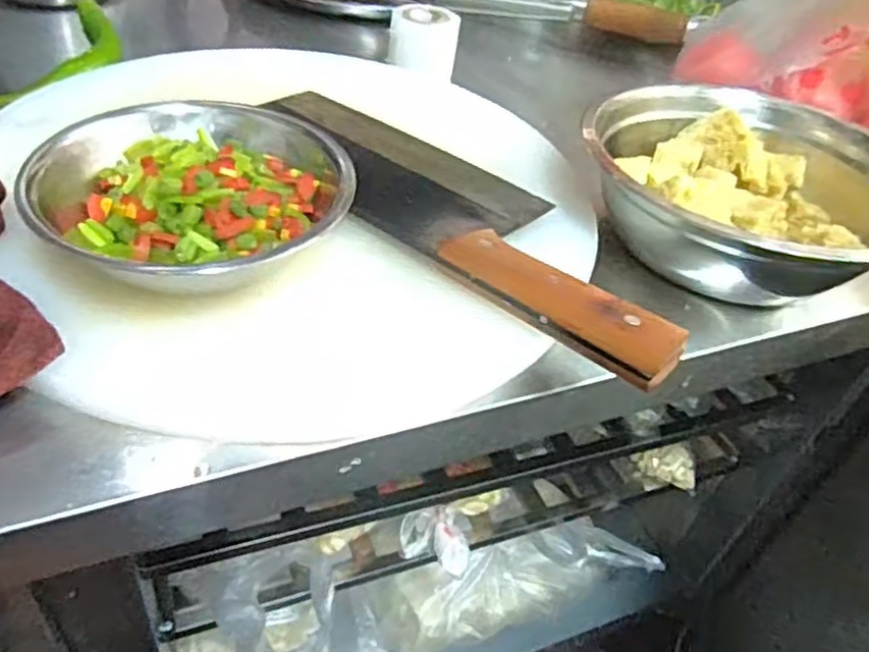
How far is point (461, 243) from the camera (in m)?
0.377
